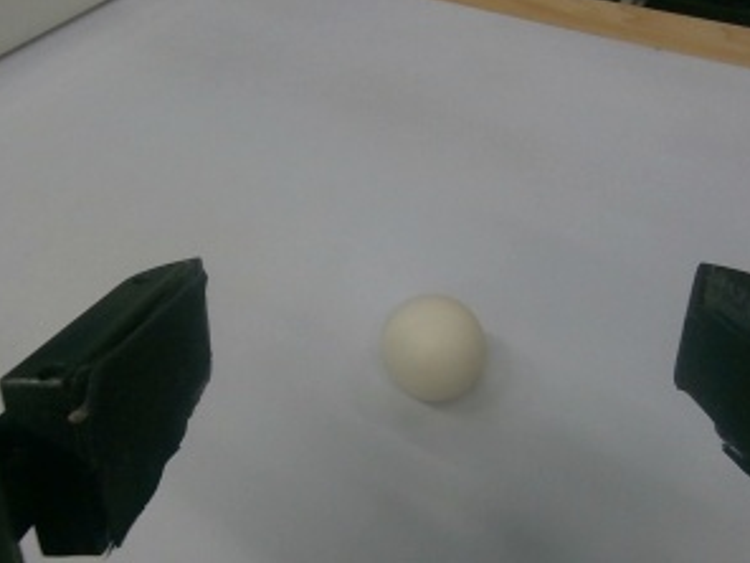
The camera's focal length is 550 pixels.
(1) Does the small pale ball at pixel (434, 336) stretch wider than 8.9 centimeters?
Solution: no
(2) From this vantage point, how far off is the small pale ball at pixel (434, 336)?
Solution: 20.0 centimeters
